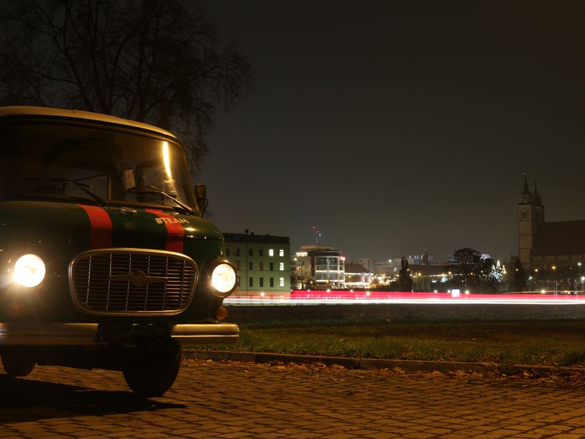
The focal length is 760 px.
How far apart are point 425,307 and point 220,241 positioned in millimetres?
48387

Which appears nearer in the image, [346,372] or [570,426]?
[570,426]

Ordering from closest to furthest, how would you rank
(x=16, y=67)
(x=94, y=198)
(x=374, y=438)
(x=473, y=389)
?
(x=374, y=438)
(x=94, y=198)
(x=473, y=389)
(x=16, y=67)

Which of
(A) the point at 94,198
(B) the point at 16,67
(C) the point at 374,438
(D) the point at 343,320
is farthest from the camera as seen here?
(D) the point at 343,320

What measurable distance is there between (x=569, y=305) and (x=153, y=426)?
52144mm

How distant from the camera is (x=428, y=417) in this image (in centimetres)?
720

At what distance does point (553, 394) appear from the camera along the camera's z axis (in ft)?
29.0

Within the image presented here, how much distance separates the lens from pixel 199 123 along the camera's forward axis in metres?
18.7

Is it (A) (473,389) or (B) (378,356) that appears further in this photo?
(B) (378,356)

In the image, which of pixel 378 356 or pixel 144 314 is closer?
pixel 144 314

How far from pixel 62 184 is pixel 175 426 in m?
2.49

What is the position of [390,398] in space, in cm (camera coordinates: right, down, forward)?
(110, 201, 853)

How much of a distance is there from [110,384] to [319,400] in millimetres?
2877

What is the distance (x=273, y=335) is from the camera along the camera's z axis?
58.2ft

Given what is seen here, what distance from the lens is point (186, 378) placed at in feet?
33.9

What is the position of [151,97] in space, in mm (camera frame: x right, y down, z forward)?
(-3365, -2917, 18231)

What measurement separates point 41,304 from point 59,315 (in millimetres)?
175

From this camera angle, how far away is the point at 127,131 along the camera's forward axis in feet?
26.5

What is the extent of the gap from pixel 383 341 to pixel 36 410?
781cm

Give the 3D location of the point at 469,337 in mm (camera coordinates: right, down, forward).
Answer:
(4234, 2815, 18182)

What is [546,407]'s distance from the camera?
7.86 m

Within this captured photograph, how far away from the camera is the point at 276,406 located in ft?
25.9

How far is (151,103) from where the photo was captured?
60.0 feet
